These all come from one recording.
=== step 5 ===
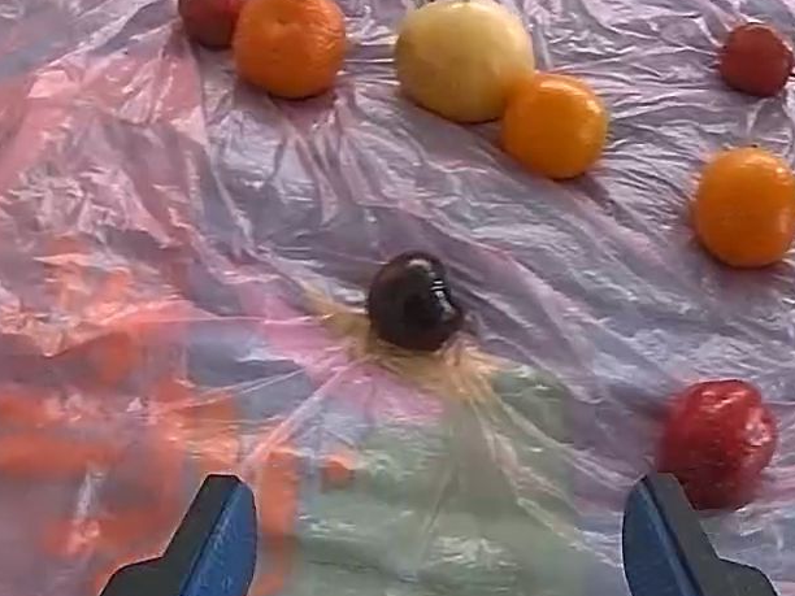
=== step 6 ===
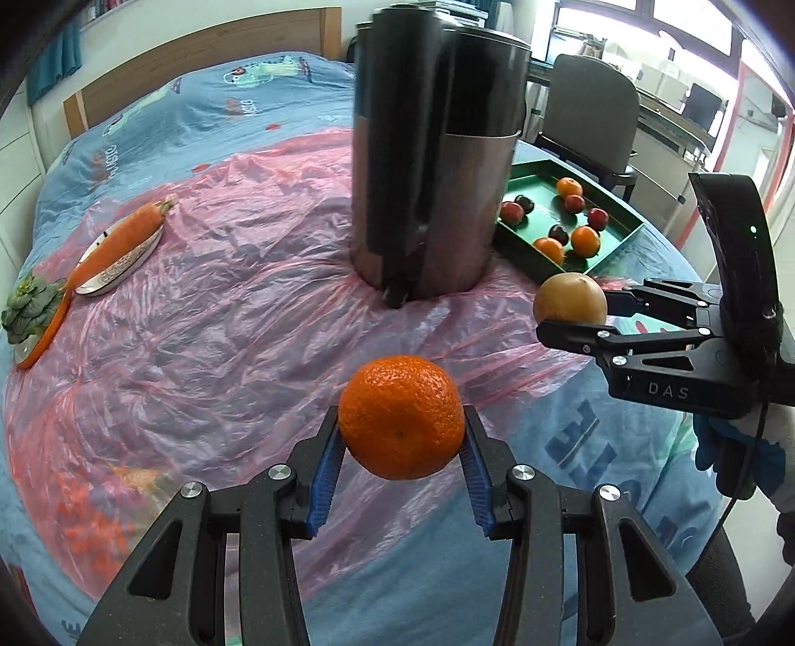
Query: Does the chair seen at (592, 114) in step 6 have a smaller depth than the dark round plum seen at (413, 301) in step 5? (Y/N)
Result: N
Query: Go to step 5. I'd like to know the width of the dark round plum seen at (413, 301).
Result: 1.1 inches
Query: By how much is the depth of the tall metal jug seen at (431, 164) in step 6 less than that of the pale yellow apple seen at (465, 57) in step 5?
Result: 4.1 inches
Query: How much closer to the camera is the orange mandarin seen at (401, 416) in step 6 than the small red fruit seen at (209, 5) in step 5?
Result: 8.3 inches
